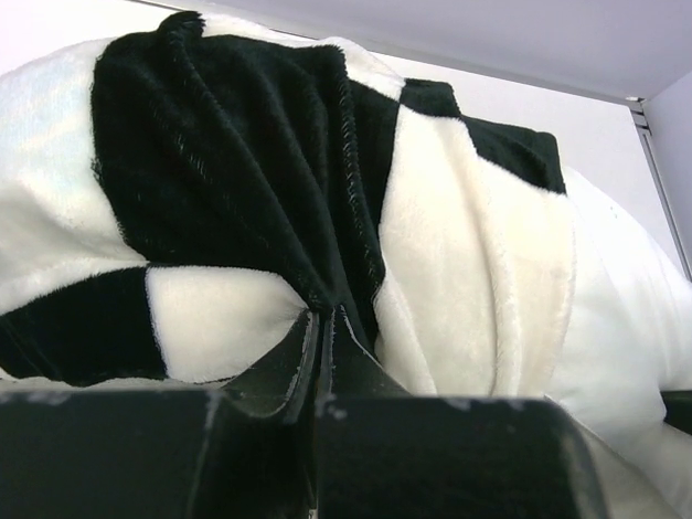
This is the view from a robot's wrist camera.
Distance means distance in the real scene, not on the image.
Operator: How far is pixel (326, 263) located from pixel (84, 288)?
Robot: Close to 8.2 centimetres.
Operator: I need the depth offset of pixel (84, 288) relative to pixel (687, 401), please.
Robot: Approximately -7.7 centimetres.
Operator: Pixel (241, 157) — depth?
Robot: Estimated at 14.6 centimetres.
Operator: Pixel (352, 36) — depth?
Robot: 59.5 centimetres.
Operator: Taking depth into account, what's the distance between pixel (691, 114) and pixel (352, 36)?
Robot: Around 56.5 centimetres.
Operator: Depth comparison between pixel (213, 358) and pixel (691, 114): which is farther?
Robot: That would be pixel (691, 114).
